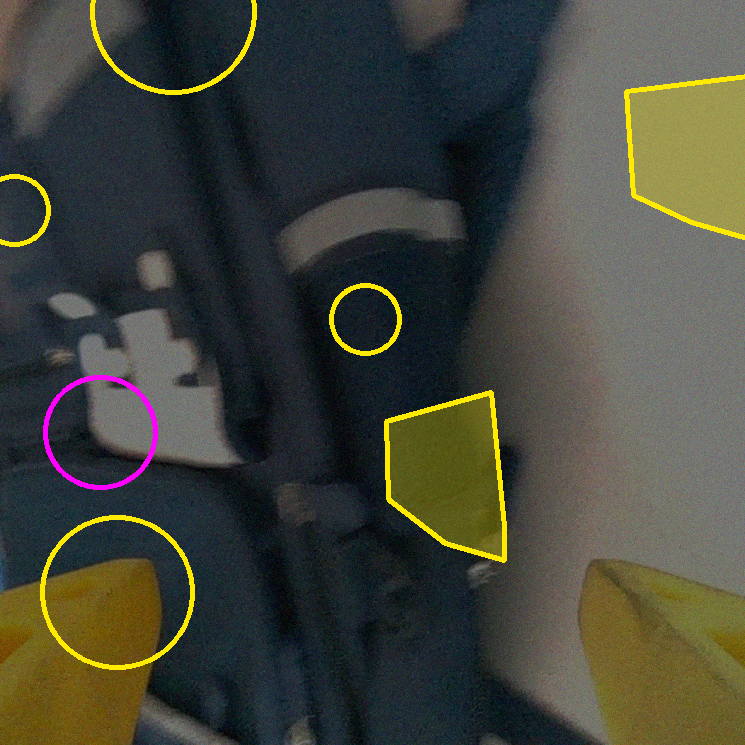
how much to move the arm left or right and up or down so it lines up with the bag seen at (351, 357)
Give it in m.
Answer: 0.005 left and 0.002 up
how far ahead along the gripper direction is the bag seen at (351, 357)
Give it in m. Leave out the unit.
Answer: 0.079
